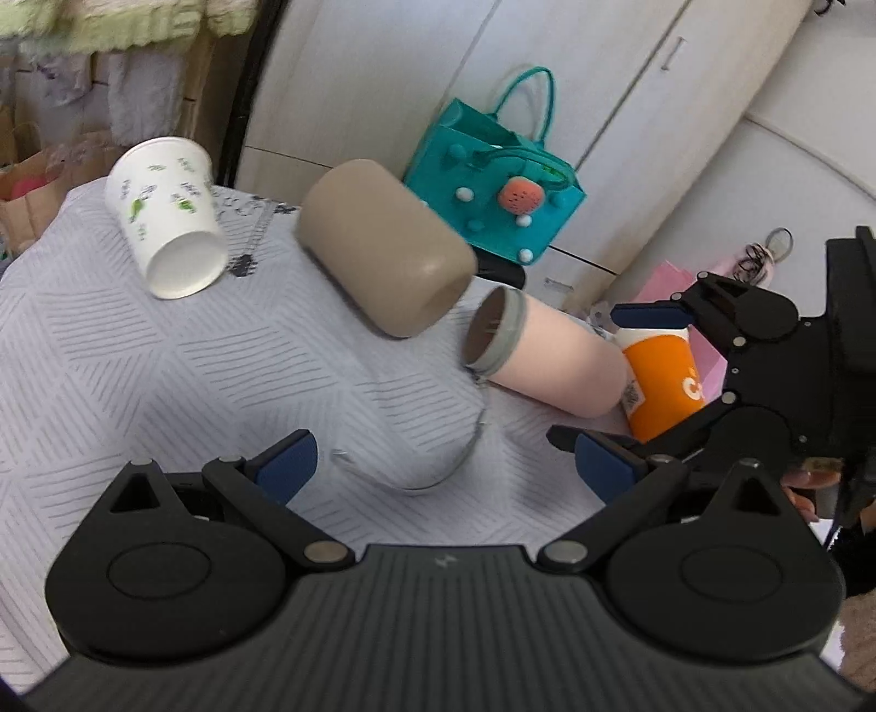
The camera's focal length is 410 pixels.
For a viewer looking at a mirror reflection of this photo, which item sits on the right-hand side, the orange cup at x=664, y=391 or the tan tumbler at x=397, y=258?
=> the tan tumbler
If this photo were placed immediately to the left of another photo, would the orange cup be closer to the join than to this photo's outer edge?
=> yes
If a loop walks image rows from top to bottom, which of the orange cup or the tan tumbler at x=397, y=258 does it hit first?
=> the tan tumbler
